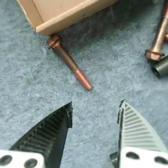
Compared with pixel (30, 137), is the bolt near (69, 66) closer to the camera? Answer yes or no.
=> no
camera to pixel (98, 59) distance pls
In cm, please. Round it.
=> around 19 centimetres
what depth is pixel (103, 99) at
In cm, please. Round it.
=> around 20 centimetres
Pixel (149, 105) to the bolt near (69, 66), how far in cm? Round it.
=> around 11 centimetres
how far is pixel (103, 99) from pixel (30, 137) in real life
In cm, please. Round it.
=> around 12 centimetres
